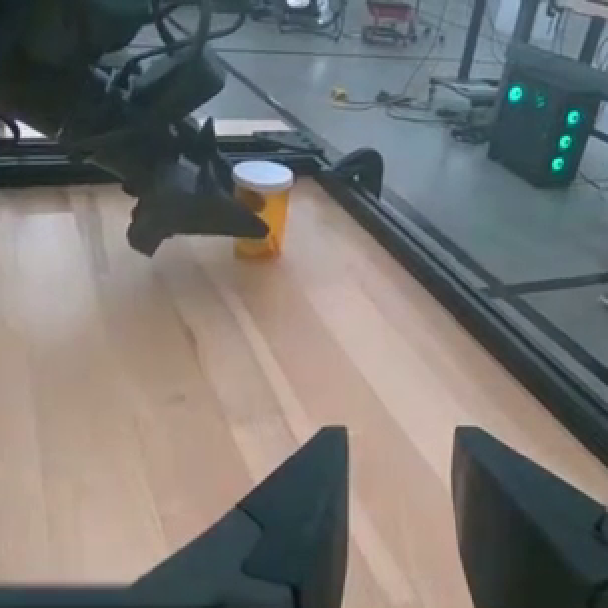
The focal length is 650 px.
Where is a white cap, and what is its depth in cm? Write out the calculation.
Location: (268, 178)
Endpoints: (234, 177), (292, 177)
Size in the image = 292 - 234 = 58 px
True size: about 4.4 cm
Depth = focal length * true size / size in the image = 650 * 4.4 / 58 = 49.3 cm
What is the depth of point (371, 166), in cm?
64.7
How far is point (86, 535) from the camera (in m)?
0.281
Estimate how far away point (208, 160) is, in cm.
46.7
